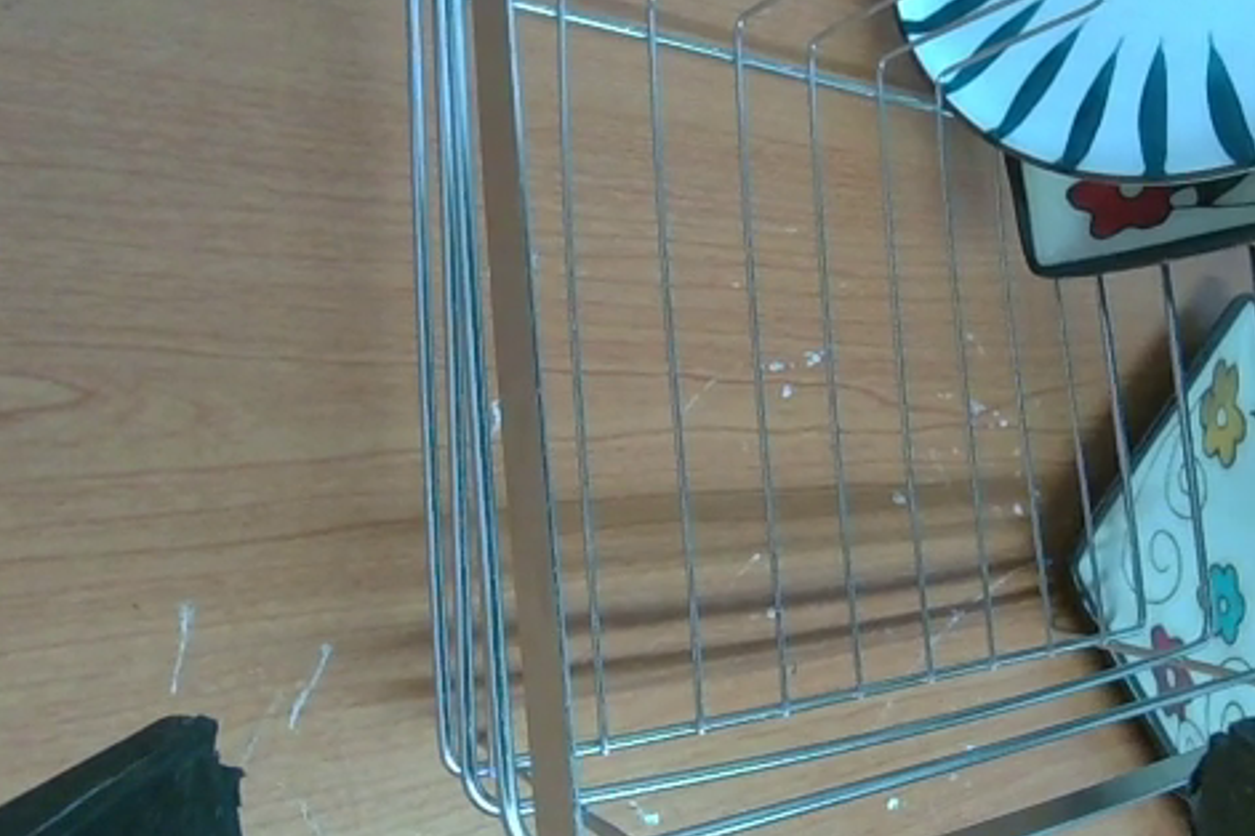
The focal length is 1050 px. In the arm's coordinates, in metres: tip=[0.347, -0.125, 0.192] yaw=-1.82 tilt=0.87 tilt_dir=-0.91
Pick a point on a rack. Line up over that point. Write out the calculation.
Rack: pixel (774, 443)
Where the gripper would land: (255, 699)
Gap right in the picture ≈ 0.152 m
Gap up in the picture ≈ 0.076 m
Picture right, in the arm's axes = (cos(yaw), sin(yaw)) = (cos(-1.82), sin(-1.82)) = (-0.247, -0.969)
Picture up, in the arm's axes = (-sin(yaw), cos(yaw)) = (0.969, -0.247)
Move = gap right · picture right + gap up · picture up = 0.152 · (-0.247, -0.969) + 0.076 · (0.969, -0.247) = (0.036, -0.166) m
New position = tip + move = (0.347, -0.125) + (0.036, -0.166) = (0.383, -0.291) m
Length of the move = √(0.036² + (-0.166)²) = 0.170 m
Lined up to begin with (within 0.02 m)? 0.170 ≥ 0.02, so no
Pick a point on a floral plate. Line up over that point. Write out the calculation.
Floral plate: pixel (1235, 624)
Where the gripper would land: (255, 699)
Gap right in the picture ≈ 0.409 m
Gap up in the picture ≈ 0.019 m
Picture right, in the arm's axes = (cos(yaw), sin(yaw)) = (cos(-1.82), sin(-1.82)) = (-0.247, -0.969)
Picture up, in the arm's axes = (-sin(yaw), cos(yaw)) = (0.969, -0.247)
Move = gap right · picture right + gap up · picture up = 0.409 · (-0.247, -0.969) + 0.019 · (0.969, -0.247) = (-0.083, -0.401) m
New position = tip + move = (0.347, -0.125) + (-0.083, -0.401) = (0.264, -0.526) m
Length of the move = √((-0.083)² + (-0.401)²) = 0.409 m
Lined up to begin with (within 0.02 m)? 0.409 ≥ 0.02, so no
